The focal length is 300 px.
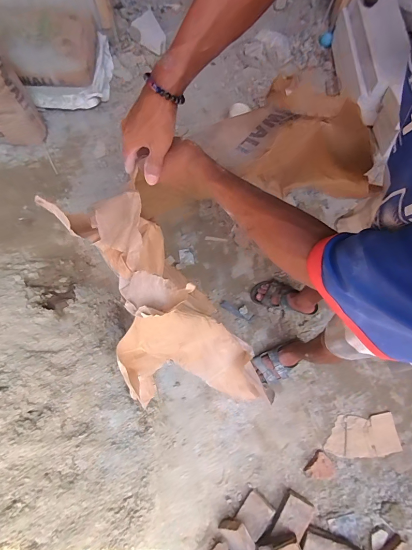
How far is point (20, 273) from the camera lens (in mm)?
1151

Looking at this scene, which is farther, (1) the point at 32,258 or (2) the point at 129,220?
(1) the point at 32,258

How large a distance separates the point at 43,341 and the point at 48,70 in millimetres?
1257

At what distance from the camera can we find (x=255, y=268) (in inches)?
51.51

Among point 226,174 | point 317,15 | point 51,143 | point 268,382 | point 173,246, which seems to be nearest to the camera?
point 226,174

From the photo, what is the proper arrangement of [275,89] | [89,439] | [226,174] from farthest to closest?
[89,439] → [275,89] → [226,174]

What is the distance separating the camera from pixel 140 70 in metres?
1.732

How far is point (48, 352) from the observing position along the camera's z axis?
1.022m

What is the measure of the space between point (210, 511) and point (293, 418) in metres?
0.453

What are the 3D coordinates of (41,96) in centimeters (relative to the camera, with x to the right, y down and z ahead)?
(-81.7, -87.8, 149.6)

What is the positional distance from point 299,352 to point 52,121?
1613mm

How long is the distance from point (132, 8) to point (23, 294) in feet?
6.224

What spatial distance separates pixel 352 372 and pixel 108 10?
2.162 m

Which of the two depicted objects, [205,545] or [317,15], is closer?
[205,545]

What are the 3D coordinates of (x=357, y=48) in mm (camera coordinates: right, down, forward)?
(753, -1122, 1547)

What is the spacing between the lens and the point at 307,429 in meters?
1.114

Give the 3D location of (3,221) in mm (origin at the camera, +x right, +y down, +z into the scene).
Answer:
(-898, -231, 1317)

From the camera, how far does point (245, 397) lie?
111.9cm

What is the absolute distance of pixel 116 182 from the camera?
54.79 inches

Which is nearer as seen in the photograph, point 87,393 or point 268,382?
point 87,393

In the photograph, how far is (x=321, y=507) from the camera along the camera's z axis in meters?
1.061

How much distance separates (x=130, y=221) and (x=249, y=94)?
4.865 feet

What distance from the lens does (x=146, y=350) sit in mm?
891
